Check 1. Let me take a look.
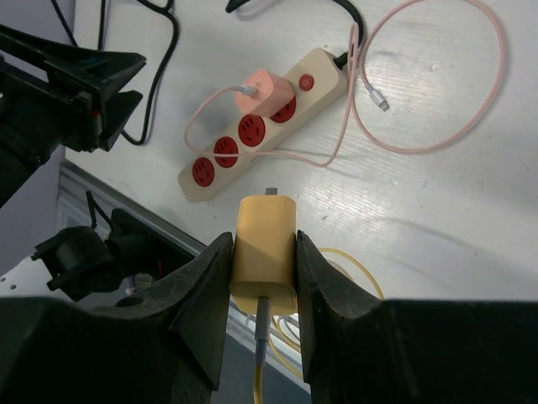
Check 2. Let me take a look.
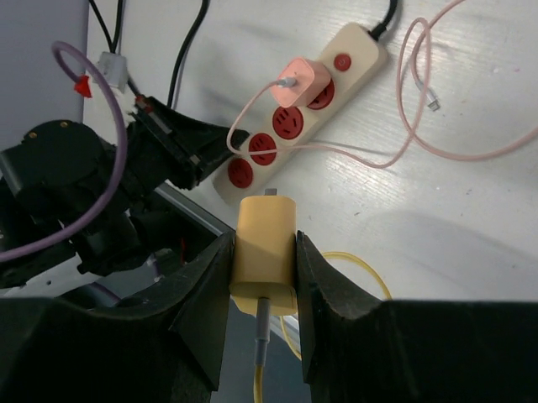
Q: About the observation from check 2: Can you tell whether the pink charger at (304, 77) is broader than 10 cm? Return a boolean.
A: False
